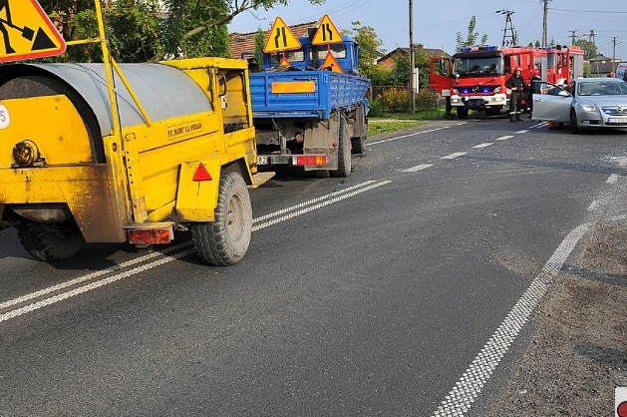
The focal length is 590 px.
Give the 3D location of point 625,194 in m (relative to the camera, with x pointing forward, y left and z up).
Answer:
(8.92, -4.61, 0.22)

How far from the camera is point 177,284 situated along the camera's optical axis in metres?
5.38

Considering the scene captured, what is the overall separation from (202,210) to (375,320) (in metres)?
1.87

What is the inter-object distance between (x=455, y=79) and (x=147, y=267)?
71.2 ft

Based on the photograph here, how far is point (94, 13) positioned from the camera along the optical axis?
37.4ft

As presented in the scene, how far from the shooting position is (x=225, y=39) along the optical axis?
21626mm

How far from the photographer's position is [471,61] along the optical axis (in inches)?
987

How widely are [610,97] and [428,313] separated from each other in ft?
49.2

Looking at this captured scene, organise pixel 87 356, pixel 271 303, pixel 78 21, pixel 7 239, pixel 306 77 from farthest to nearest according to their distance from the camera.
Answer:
pixel 78 21
pixel 306 77
pixel 7 239
pixel 271 303
pixel 87 356

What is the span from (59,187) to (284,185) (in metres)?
5.96

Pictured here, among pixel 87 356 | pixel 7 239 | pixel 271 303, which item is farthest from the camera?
pixel 7 239

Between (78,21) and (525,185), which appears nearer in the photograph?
(525,185)

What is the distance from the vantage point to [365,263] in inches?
231

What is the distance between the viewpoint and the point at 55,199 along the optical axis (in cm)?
487

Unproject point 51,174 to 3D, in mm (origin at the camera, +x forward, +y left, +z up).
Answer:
(4819, 2155, 283)

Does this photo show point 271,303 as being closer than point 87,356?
No

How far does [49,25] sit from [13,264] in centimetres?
299

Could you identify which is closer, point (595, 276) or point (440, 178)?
point (595, 276)

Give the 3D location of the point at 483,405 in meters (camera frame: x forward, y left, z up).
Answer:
(3.29, -0.93, -1.07)

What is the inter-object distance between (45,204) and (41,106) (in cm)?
84

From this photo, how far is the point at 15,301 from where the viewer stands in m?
5.08

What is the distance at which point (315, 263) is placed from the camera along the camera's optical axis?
5.91m

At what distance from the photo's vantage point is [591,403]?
10.8ft
